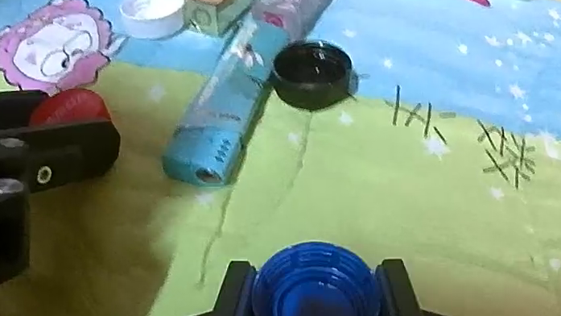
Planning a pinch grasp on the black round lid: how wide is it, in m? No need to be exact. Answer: 0.03 m
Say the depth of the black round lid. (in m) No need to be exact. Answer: 0.19 m
